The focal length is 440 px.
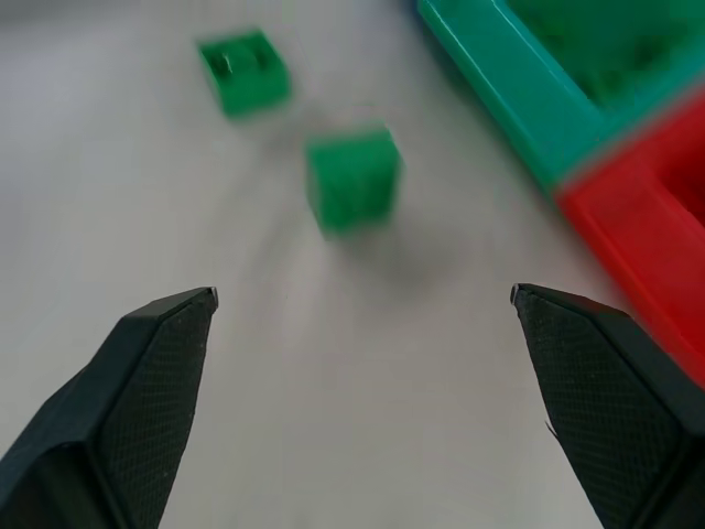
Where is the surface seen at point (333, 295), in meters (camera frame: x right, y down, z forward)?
(-0.005, 0.012, 0.169)

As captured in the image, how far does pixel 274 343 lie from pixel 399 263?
5.9 centimetres

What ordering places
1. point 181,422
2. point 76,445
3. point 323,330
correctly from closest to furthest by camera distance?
point 76,445, point 181,422, point 323,330

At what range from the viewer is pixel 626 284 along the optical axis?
0.157m

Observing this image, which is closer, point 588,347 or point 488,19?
point 588,347

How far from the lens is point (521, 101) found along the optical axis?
184mm

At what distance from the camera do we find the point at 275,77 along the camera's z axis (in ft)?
0.685

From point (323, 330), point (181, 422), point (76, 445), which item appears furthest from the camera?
point (323, 330)

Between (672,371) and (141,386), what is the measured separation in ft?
0.259

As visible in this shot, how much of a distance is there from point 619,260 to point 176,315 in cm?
15.2

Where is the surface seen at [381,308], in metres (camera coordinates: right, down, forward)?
(0.013, 0.017, 0.167)

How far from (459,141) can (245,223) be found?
0.354 ft

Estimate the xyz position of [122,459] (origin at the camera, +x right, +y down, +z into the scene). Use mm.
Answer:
(-32, 28, 61)

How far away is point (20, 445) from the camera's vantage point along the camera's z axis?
5.5 centimetres

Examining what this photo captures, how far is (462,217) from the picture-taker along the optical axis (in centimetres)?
18.6

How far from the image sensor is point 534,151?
7.09 inches

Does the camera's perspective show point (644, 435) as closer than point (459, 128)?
Yes

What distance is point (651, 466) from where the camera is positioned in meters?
0.061

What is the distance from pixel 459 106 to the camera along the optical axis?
0.219 m

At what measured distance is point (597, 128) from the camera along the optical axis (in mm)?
160

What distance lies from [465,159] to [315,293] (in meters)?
0.096

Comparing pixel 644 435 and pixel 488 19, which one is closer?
pixel 644 435

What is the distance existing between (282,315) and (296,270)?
0.020 meters
